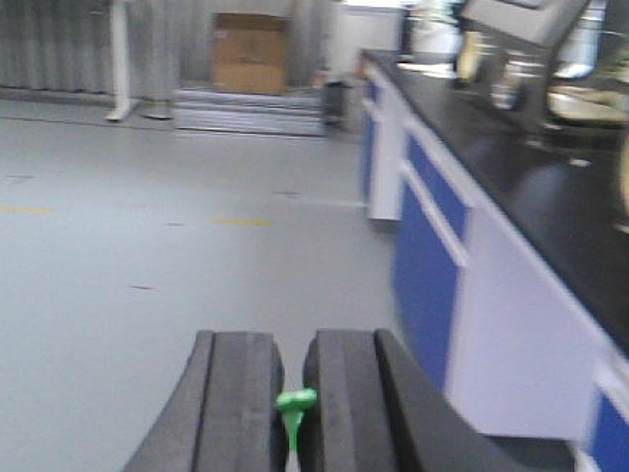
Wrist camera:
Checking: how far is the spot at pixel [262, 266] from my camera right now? about 2.66 m
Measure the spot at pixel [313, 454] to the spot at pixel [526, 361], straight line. about 1.67 m
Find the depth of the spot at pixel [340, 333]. about 0.11 m
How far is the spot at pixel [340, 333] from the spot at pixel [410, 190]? about 2.04 m
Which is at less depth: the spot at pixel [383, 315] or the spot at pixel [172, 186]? the spot at pixel [383, 315]
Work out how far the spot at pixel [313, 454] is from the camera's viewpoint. about 0.08 m
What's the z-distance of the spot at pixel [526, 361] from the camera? about 1.66 m
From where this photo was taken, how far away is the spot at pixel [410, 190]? about 2.12 m
